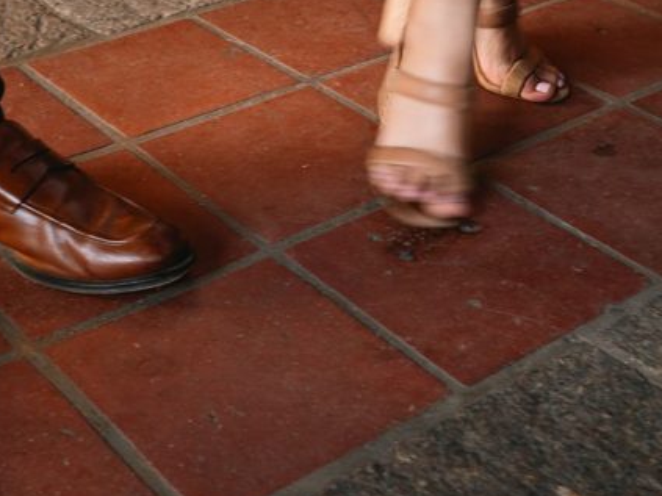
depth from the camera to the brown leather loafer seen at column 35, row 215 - 139 centimetres
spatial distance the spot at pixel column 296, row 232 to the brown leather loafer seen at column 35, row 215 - 23 centimetres
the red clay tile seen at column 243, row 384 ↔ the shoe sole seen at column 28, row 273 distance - 21 centimetres
